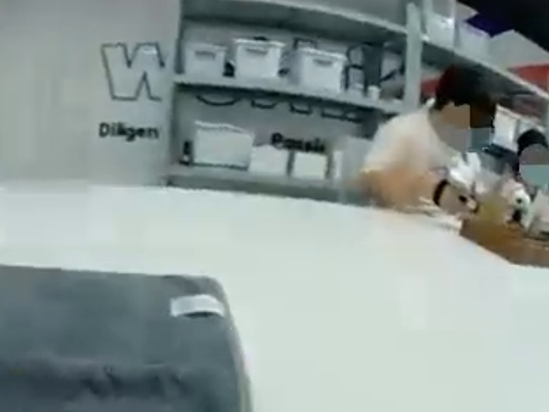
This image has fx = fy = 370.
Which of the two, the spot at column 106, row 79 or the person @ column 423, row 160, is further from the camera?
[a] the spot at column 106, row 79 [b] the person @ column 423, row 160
[a] the spot at column 106, row 79

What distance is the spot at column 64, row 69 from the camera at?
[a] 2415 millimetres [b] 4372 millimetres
[a] 2415 millimetres

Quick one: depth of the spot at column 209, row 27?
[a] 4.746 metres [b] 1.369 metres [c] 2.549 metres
[c] 2.549 metres

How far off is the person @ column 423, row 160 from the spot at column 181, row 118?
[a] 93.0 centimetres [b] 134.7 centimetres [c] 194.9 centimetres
[c] 194.9 centimetres

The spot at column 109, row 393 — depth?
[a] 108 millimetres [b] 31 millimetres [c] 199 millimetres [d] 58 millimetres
[c] 199 millimetres

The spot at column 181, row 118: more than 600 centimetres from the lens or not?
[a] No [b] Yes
[a] No

